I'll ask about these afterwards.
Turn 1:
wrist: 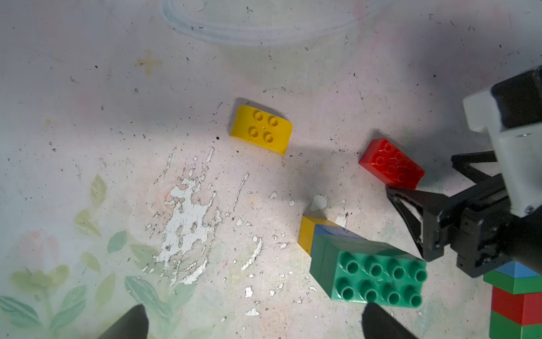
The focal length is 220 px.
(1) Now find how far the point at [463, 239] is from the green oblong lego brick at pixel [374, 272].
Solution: 9.8 centimeters
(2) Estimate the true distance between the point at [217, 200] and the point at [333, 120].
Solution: 15.7 centimeters
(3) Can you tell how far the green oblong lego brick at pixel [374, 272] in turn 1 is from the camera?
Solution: 14.4 centimeters
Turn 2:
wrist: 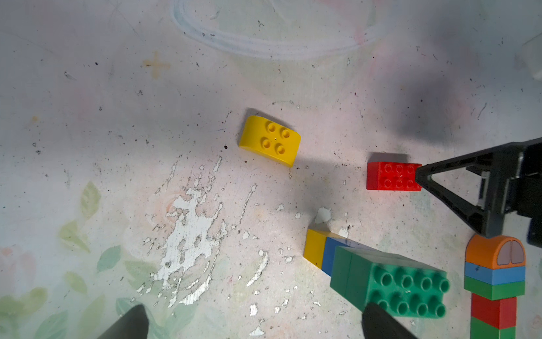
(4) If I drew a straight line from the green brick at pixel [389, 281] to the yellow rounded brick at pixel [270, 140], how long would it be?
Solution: 14.3 centimeters
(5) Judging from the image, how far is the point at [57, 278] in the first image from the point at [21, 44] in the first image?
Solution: 22.0 centimeters
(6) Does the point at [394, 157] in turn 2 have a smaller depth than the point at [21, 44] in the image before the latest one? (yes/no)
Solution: no
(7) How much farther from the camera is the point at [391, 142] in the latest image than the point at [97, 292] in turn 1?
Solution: 8.0 centimeters
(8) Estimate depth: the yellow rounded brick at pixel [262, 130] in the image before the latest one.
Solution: 22.6 centimeters
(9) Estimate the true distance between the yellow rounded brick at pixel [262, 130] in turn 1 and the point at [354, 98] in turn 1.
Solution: 11.8 centimeters
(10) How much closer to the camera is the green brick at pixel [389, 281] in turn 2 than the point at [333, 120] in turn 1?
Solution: 12.1 centimeters
